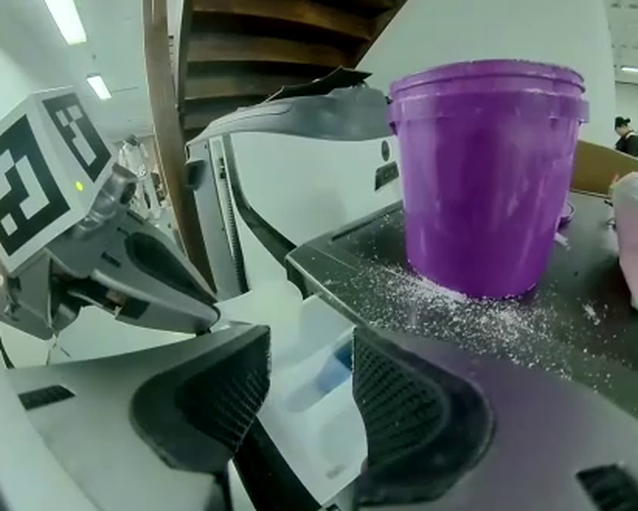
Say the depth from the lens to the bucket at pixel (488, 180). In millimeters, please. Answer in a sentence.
The bucket at pixel (488, 180) sits 126 millimeters from the camera.
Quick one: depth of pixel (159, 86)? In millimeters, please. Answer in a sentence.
Along the camera's viewing axis, pixel (159, 86) is 952 millimeters out.
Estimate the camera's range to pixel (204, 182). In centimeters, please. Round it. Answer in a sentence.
From where the picture was taken, pixel (204, 182) is about 66 centimeters away.
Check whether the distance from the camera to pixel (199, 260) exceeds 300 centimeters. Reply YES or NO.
NO.
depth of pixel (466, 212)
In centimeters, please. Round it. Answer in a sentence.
The range from the camera to pixel (466, 212) is 15 centimeters.
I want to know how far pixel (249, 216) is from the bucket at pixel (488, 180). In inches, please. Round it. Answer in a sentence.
distance from pixel (249, 216) to the bucket at pixel (488, 180) is roughly 21 inches
